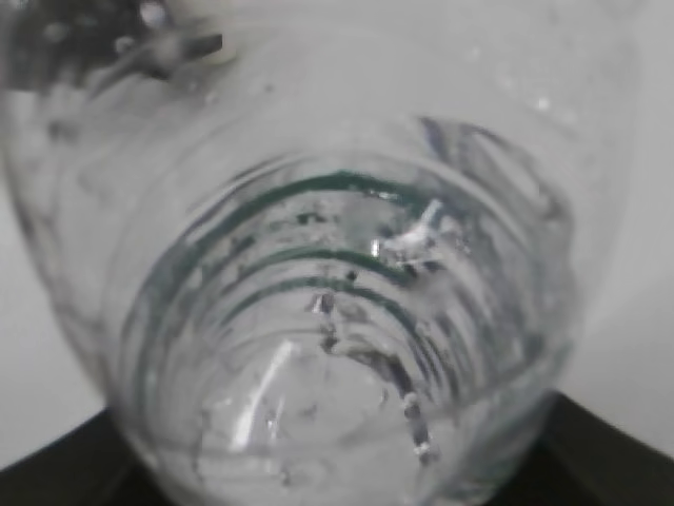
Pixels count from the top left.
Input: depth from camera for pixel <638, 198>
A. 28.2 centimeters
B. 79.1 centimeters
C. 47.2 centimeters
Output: A. 28.2 centimeters
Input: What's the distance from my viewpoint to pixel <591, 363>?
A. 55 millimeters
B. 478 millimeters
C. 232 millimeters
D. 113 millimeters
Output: C. 232 millimeters
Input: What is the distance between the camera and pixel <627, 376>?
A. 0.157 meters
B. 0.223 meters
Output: B. 0.223 meters
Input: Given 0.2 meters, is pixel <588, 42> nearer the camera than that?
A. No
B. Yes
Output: A. No
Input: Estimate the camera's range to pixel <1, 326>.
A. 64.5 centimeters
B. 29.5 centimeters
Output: B. 29.5 centimeters
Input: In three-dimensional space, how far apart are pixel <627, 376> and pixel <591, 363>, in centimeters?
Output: 1.5 centimeters
